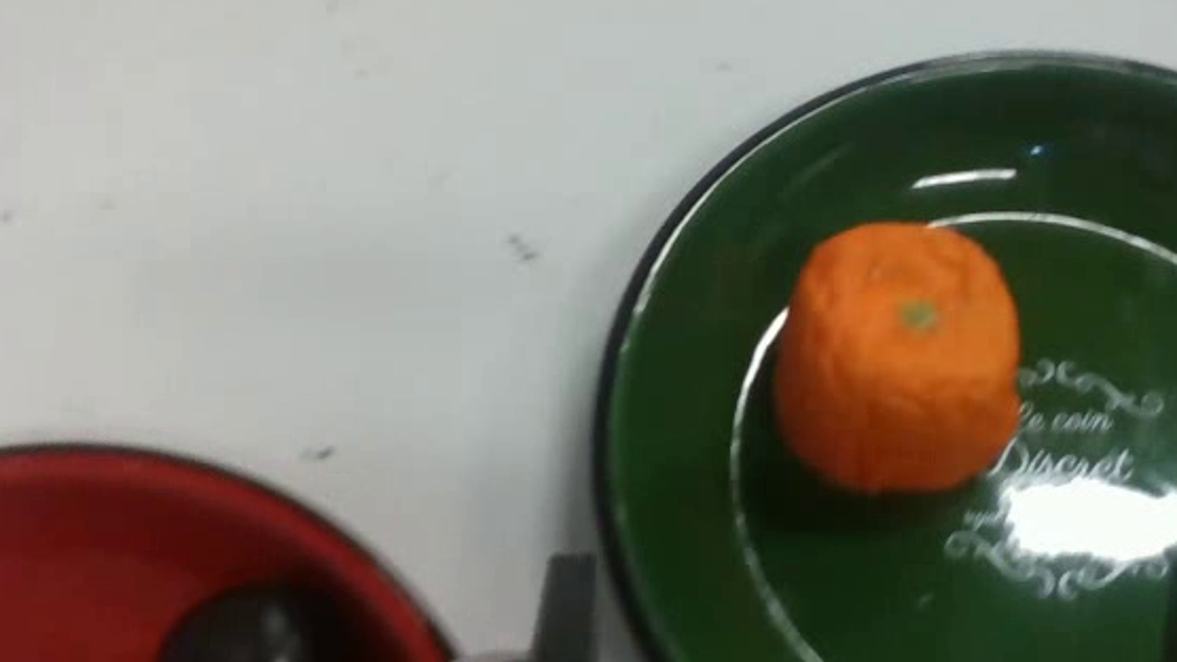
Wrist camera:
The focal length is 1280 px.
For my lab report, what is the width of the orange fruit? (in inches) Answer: 2.2
